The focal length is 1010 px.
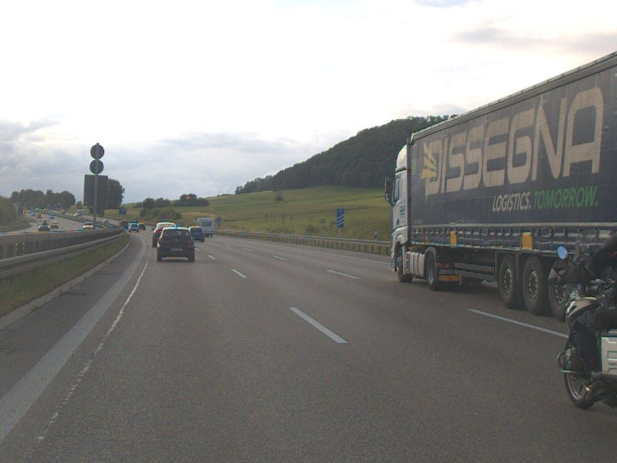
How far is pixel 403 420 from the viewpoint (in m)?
8.37

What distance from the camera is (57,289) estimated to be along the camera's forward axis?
22.5 m

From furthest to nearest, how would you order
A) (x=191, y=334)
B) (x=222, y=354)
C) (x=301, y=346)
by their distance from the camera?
1. (x=191, y=334)
2. (x=301, y=346)
3. (x=222, y=354)

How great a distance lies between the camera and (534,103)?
19.0 metres

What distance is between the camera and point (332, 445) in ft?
24.2

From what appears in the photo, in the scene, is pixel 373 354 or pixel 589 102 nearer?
pixel 373 354

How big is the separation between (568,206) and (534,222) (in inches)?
61.2

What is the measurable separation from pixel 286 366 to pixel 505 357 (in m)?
2.85

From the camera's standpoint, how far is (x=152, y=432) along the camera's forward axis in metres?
7.70

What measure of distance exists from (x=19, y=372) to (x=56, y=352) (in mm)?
1794

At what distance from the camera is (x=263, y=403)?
29.9ft

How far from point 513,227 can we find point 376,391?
10616 millimetres

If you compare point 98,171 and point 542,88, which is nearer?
point 542,88

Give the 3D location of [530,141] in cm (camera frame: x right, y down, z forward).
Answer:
(409, -158, 1919)

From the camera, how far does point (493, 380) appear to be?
10.7m

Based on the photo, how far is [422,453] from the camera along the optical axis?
7.13 m

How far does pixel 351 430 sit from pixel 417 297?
1559 centimetres

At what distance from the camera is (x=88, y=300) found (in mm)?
20693

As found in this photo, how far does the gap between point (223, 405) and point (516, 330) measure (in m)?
8.27

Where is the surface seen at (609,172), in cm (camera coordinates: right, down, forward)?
(451, -85, 1574)

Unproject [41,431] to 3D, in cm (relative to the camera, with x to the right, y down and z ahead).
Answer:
(-201, 144, 748)

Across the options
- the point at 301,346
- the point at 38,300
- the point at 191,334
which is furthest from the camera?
the point at 38,300

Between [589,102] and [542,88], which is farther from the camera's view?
[542,88]
